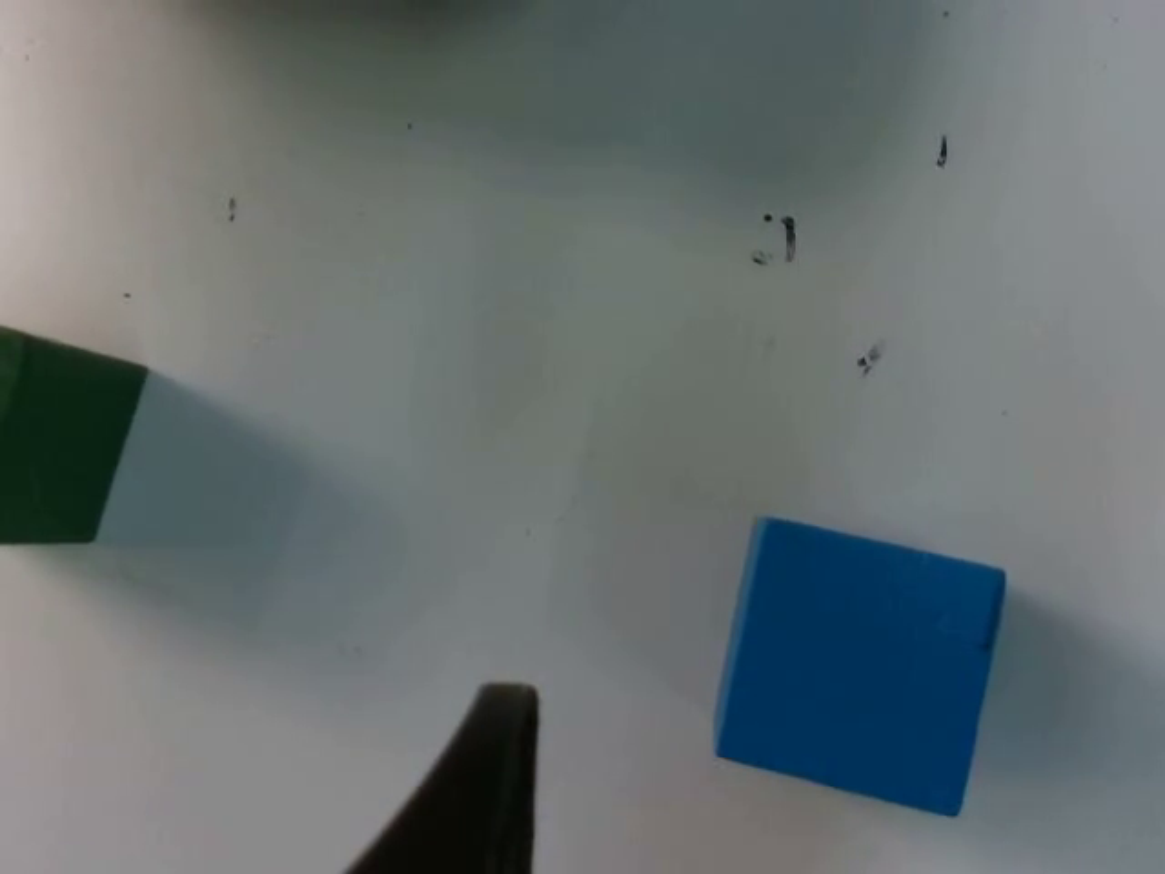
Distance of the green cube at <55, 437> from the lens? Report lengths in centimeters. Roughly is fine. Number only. 27
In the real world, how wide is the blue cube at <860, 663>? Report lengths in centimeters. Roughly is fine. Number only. 5
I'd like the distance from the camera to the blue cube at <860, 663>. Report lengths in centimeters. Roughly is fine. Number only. 22
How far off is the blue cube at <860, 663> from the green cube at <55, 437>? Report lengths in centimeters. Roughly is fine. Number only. 19
